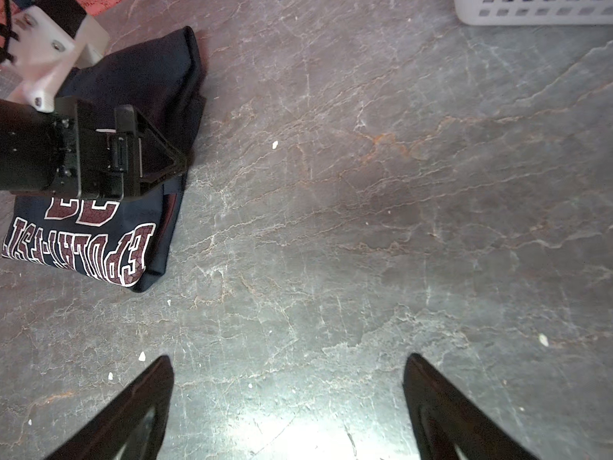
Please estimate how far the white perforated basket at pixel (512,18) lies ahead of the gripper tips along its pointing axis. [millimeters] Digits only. 149
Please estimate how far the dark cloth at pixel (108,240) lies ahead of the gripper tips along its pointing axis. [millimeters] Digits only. 186
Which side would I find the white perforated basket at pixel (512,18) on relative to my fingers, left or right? right
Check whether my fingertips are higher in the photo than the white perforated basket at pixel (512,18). no
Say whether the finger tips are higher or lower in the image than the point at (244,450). higher
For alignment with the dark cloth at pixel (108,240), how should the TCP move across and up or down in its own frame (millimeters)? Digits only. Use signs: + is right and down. -190, 55
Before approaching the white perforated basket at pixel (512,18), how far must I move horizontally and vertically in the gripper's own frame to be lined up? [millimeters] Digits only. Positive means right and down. 156, -125
